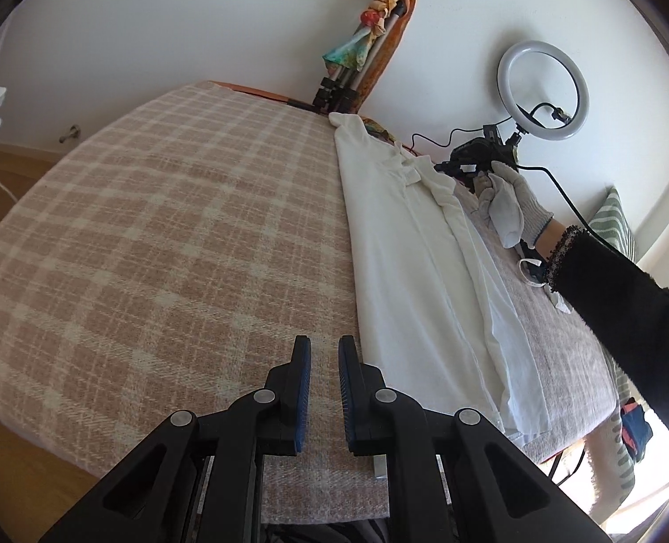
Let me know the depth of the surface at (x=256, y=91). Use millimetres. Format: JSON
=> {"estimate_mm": 440}
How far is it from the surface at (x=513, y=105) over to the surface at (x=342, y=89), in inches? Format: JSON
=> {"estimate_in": 15.3}
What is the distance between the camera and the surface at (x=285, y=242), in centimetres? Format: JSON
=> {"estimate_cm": 19.5}
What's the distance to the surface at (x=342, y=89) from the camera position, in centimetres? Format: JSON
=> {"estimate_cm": 44.2}
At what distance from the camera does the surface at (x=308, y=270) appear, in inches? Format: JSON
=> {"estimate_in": 7.4}
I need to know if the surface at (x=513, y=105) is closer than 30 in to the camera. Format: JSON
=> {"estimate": true}
